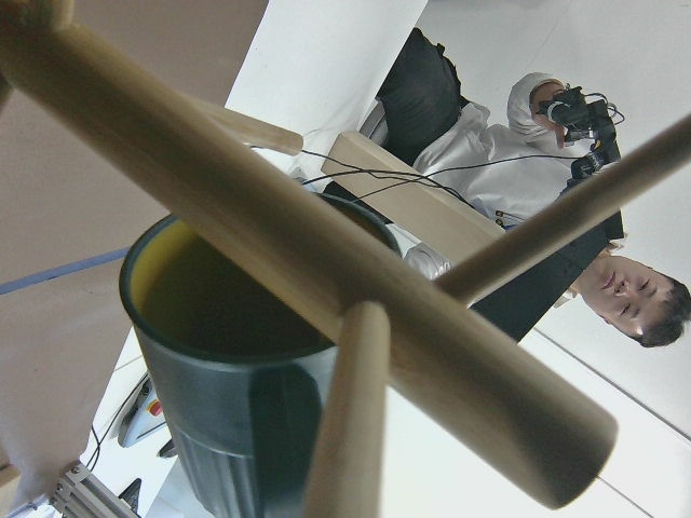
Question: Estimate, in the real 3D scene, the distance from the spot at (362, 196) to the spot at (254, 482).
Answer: 94.4 centimetres

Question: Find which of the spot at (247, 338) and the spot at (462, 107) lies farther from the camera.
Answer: the spot at (462, 107)

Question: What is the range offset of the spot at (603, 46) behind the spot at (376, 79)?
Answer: 95.4 centimetres

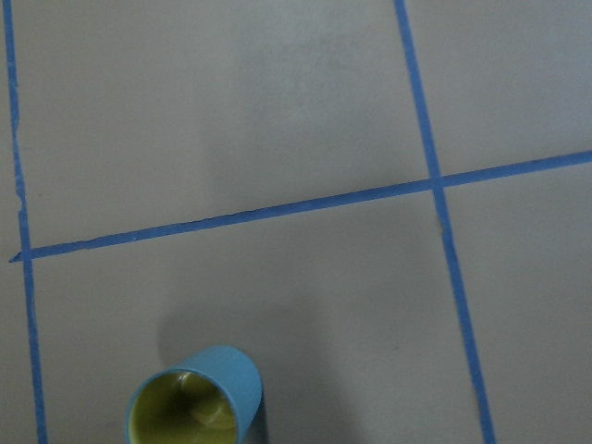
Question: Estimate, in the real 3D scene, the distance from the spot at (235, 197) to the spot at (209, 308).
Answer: 10.6 centimetres

